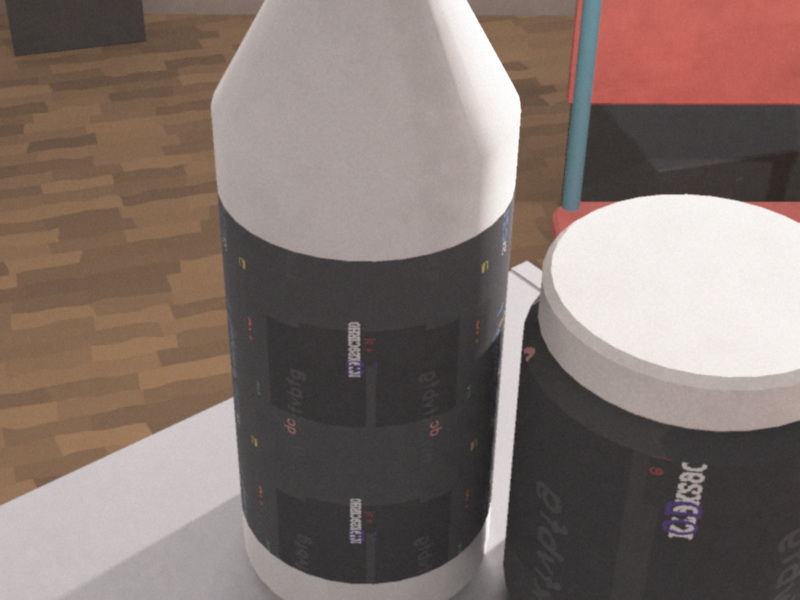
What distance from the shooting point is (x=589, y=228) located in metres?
0.32

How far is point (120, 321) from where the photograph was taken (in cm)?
264.7

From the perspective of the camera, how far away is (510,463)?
1.330 ft

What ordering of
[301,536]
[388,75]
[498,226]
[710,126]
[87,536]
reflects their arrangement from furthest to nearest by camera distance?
[710,126] → [87,536] → [301,536] → [498,226] → [388,75]

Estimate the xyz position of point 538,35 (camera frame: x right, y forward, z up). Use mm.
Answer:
(371, 3670, 709)

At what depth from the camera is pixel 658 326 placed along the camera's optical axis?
0.958 ft

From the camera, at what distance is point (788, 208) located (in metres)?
2.15

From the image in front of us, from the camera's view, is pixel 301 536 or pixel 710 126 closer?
pixel 301 536

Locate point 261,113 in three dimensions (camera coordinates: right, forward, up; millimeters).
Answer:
(-29, 282, 38)

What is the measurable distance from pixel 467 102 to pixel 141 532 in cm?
16.8

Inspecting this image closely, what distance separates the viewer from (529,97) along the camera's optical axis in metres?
3.39

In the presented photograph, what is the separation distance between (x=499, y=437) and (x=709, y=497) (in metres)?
0.13

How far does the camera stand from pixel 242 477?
356 mm

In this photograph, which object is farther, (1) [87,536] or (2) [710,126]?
(2) [710,126]

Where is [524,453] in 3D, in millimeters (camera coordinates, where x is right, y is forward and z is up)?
(30, 325, -36)

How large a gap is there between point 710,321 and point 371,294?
2.87 inches

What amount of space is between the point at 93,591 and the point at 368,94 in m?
0.17

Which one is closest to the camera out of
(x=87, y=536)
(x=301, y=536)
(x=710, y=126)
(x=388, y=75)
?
(x=388, y=75)

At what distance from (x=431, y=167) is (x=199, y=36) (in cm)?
346.8

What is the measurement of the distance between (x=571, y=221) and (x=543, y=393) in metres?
1.83

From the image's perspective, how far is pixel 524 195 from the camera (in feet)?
9.94

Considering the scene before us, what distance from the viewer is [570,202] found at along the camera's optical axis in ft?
6.98

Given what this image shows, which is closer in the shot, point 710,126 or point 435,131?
point 435,131
